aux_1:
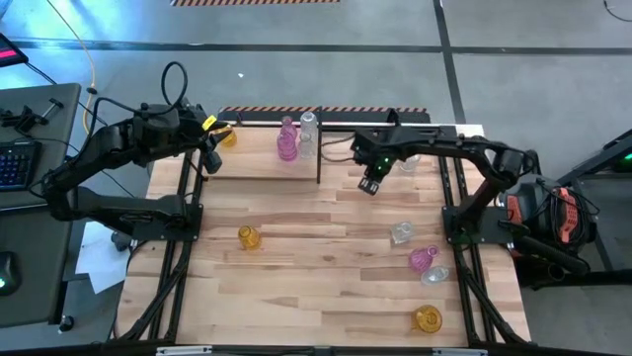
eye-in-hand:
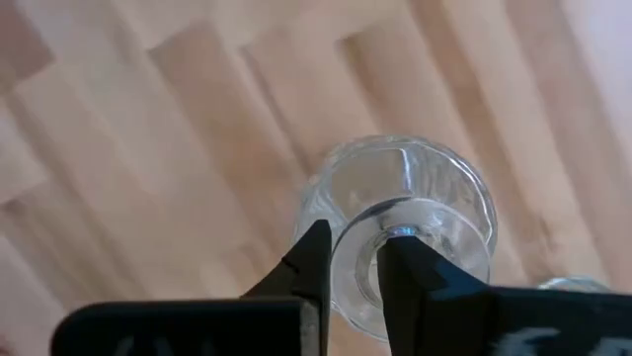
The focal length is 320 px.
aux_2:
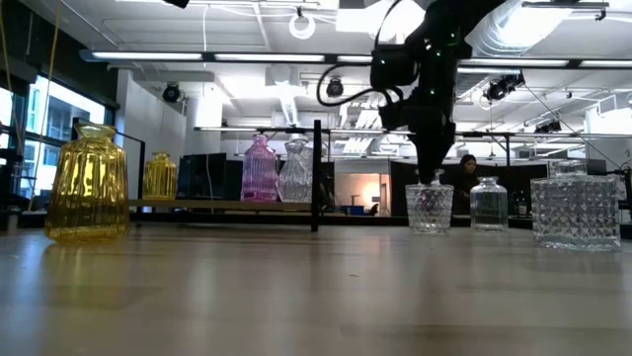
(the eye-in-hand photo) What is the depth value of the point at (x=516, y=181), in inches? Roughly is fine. 7 inches
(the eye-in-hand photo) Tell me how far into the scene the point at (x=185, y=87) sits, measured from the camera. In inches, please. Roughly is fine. 6 inches
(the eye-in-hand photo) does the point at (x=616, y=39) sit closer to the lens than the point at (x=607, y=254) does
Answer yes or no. yes
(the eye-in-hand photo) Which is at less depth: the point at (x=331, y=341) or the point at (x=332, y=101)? the point at (x=332, y=101)
